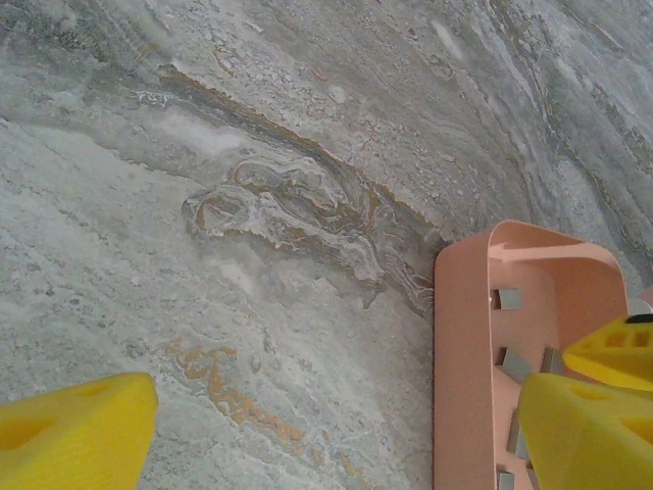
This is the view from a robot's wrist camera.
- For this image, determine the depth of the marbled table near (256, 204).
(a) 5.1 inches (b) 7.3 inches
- (b)
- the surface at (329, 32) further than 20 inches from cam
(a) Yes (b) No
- (b)
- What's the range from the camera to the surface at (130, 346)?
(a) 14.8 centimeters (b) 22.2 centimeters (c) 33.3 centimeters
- (a)
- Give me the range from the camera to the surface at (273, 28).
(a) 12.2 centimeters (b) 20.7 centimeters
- (b)
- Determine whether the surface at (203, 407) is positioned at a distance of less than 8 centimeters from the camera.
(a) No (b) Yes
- (a)
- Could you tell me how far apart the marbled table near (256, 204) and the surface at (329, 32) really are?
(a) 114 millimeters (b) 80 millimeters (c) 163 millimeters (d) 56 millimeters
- (a)
